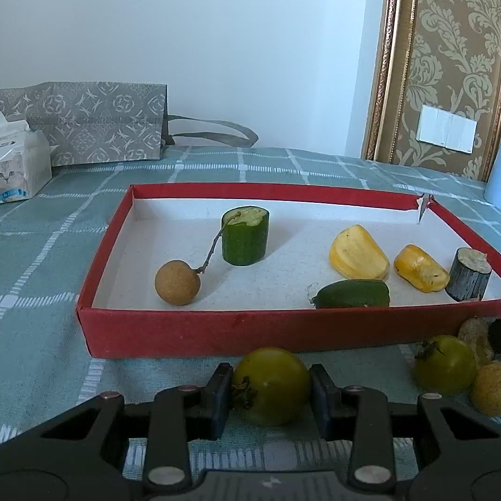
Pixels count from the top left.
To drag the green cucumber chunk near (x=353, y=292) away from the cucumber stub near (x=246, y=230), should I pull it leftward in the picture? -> no
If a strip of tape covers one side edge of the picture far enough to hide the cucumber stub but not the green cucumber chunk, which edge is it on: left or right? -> left
